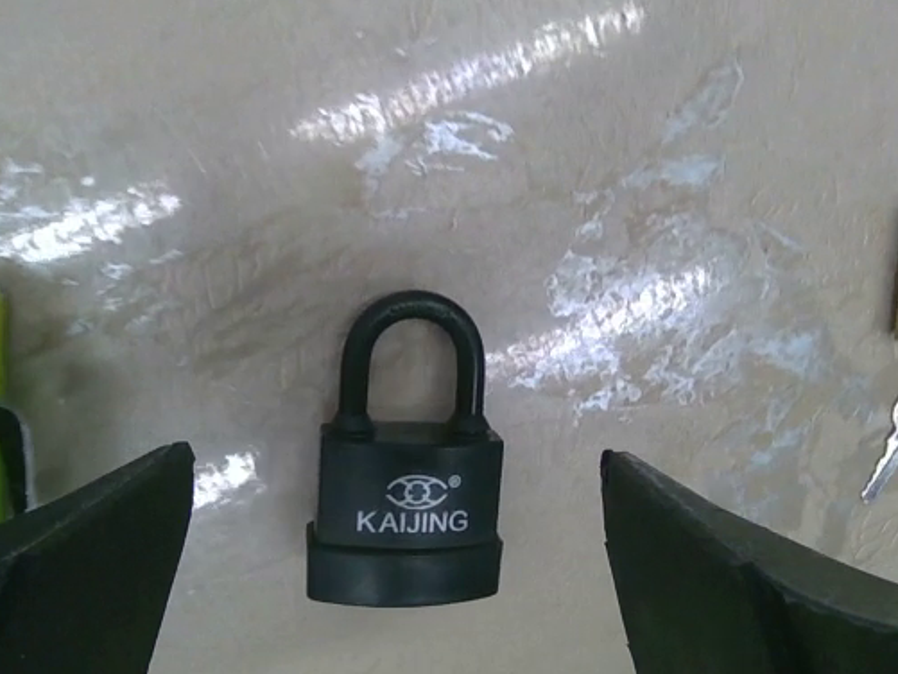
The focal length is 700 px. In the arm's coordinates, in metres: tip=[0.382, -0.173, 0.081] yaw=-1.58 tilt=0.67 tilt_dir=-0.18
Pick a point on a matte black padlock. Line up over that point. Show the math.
Matte black padlock: at (404, 508)
Spot straight below the gripper: (374, 384)
Offset right in the image ≈ 0.006 m
Offset up in the image ≈ -0.030 m
Image right, in the arm's axes = (cos(yaw), sin(yaw)) = (cos(-1.58), sin(-1.58)) = (-0.009, -1.000)
Image up, in the arm's axes = (-sin(yaw), cos(yaw)) = (1.000, -0.009)
Move = offset right × image right + offset up × image up = 0.006 × (-0.009, -1.000) + (-0.030) × (1.000, -0.009) = (-0.030, -0.006) m
Goal = tip + move = (0.382, -0.173) + (-0.030, -0.006) = (0.352, -0.179) m
Distance to move = √((-0.030)² + (-0.006)²) = 0.031 m
Lined up to begin with (within 0.02 m)? 0.031 ≥ 0.02, so no
